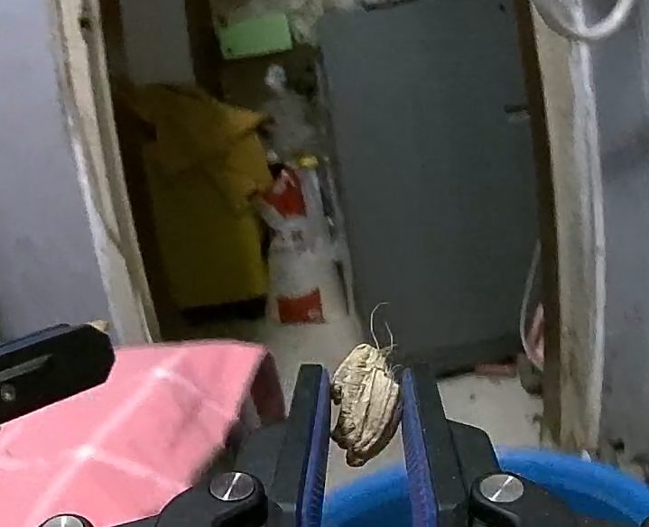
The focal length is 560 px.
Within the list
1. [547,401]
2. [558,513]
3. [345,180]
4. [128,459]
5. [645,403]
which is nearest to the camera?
[558,513]

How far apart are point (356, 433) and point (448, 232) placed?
1061mm

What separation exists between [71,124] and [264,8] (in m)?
1.329

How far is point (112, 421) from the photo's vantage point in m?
0.315

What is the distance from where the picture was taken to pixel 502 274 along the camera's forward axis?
3.832 ft

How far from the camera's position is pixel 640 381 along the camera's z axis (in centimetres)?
81.7

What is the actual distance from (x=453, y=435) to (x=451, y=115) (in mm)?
1062

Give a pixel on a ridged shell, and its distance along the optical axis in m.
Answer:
(363, 401), 0.118 m

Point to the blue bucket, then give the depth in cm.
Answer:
[579,485], 31.4 cm

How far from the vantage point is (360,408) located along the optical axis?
0.117 m

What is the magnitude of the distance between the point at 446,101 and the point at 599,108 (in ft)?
1.350

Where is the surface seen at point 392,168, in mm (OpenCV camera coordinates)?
(136, -191, 1101)

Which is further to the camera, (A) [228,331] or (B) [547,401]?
(A) [228,331]

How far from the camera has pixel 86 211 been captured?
787mm

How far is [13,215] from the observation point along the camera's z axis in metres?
0.786

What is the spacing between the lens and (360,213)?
1.126 m

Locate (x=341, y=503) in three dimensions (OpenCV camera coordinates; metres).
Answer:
(0.010, 0.166, 0.360)

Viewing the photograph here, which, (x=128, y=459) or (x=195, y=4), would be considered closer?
(x=128, y=459)

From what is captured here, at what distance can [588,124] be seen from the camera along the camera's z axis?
0.713 metres
